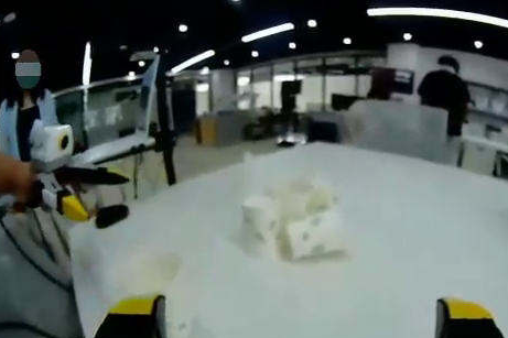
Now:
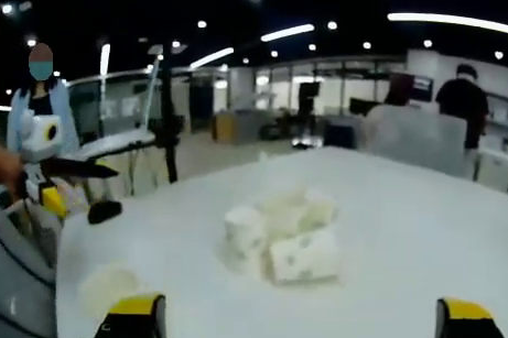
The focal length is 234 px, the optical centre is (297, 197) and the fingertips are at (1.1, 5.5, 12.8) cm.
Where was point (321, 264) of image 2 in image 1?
[331, 240]
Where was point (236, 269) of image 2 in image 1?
[253, 252]
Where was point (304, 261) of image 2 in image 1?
[316, 238]
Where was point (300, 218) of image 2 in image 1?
[306, 203]
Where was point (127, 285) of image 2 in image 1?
[154, 278]
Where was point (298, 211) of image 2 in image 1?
[303, 197]
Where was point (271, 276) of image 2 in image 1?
[287, 254]
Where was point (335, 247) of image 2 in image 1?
[341, 226]
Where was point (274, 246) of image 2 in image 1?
[289, 226]
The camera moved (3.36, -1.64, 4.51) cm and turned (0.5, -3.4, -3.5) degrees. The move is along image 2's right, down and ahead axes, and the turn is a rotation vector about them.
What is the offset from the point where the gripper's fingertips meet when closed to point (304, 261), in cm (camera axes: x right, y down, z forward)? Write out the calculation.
Match in image 1: (316, 238)
Lens distortion: small
Without the rotation = (316, 238) rotated by (-0.5, 3.4, 3.5) degrees = (327, 242)
Parallax in x = 327 - 304 = 23 px
Pixels from centre = 327 - 297 = 30 px
Depth = (focal length × move right - pixels from centre × move ahead) / parallax = (234 × 3.36 - 30 × 4.51) / 23 = (786.24 - 135.3) / 23 = 650.94 / 23 = 28.3 cm
Right of the camera ≈ 0.8 cm
Down from the camera ≈ 8.0 cm
From the fingertips = (right, down, depth) - fingertips = (0.8, 8.0, 28.3) - (1.1, 5.5, 12.8) = (-0.3, 2.5, 15.5) cm
If I closed now, would that point be between the fingertips? no
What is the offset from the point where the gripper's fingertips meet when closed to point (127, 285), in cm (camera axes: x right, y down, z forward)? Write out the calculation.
Match in image 1: (154, 278)
Lens distortion: too large to triangulate
Estimated depth ≈ 16.1 cm
Right of the camera ≈ -15.7 cm
Down from the camera ≈ 8.1 cm
From the fingertips = (right, down, depth) - fingertips = (-15.7, 8.1, 16.1) - (1.1, 5.5, 12.8) = (-16.8, 2.6, 3.3) cm
If I closed now, would that point be between the fingertips? no
